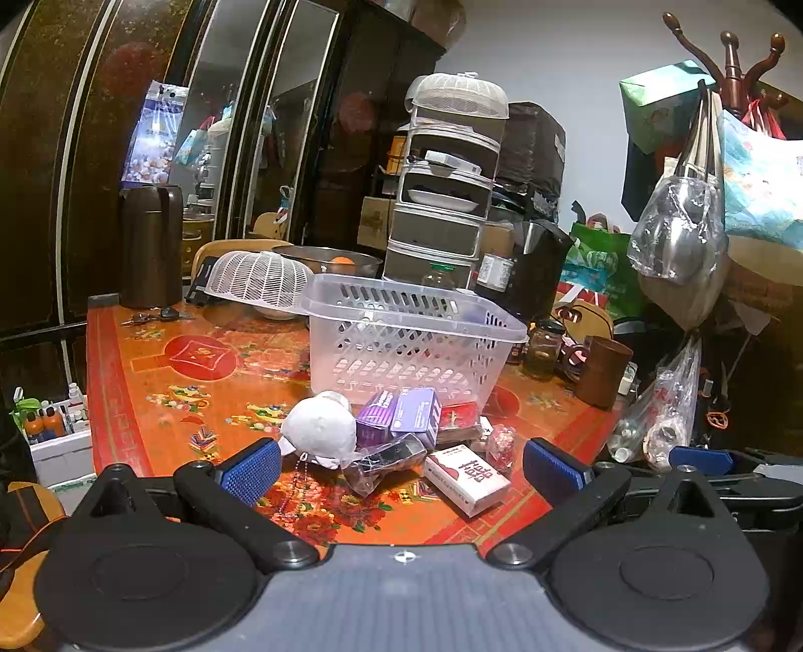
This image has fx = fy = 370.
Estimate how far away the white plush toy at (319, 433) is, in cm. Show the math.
Actual size: about 7.0 cm
Edges: (307, 398), (332, 468)
Size in pixels = sqrt((332 - 307)^2 + (468 - 398)^2) = 74 px
Depth = focal length * actual size / size in pixels = 370 * 7.0 / 74 = 35.0 cm
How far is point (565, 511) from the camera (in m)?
0.073
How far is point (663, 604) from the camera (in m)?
0.038
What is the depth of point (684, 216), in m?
0.558
